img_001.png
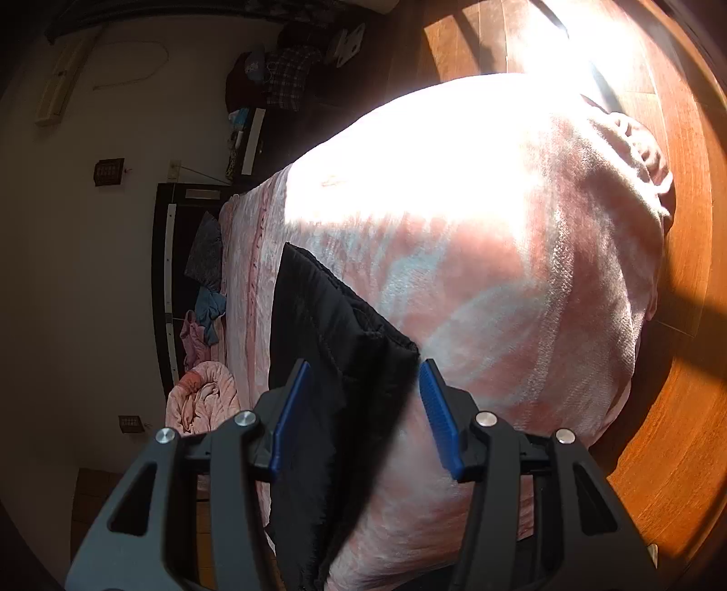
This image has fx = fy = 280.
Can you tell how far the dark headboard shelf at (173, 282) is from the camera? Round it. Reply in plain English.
That's 1.7m.
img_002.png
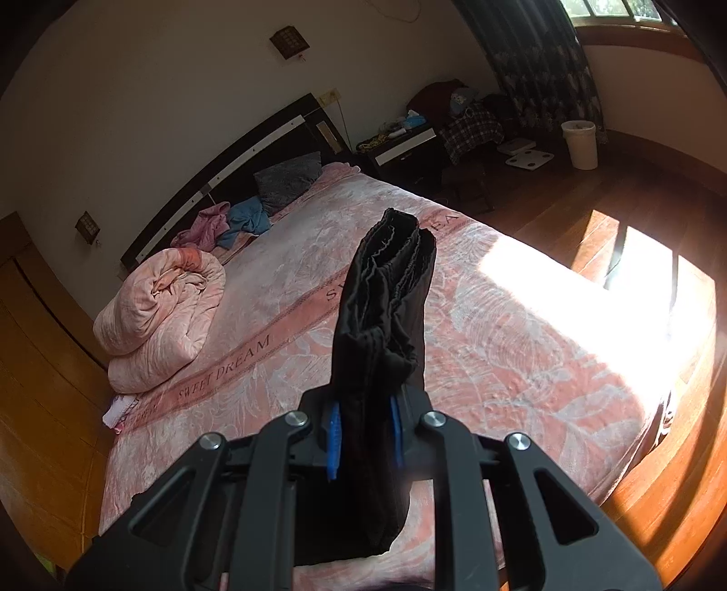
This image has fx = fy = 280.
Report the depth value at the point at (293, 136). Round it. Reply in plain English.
1.6m from the camera.
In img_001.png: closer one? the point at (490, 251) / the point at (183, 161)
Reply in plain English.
The point at (490, 251) is the nearer one.
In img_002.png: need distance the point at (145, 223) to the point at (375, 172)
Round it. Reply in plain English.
Around 1.8m.
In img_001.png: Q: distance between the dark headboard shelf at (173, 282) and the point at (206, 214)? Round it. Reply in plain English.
I get 0.6m.
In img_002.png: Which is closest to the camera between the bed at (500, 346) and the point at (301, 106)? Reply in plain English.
The closer one is the bed at (500, 346).
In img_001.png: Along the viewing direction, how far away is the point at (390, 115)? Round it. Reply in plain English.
The camera is 0.2m from the point at (390, 115).
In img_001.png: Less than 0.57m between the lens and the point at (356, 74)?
No.
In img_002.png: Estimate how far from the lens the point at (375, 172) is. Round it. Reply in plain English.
It's about 1.6m away.
